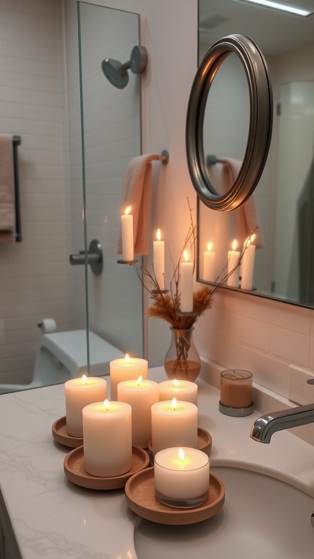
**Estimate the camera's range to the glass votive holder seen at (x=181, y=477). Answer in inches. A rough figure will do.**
Its depth is about 42 inches.

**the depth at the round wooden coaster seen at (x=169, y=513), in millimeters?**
Approximately 1056 millimeters.

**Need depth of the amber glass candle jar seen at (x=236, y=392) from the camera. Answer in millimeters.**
1363 millimeters.

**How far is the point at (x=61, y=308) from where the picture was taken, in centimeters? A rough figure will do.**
About 200 centimeters.

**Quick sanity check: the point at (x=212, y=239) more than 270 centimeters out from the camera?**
nope

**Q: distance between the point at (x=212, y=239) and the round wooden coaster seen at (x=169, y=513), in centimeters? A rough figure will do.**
64 centimeters

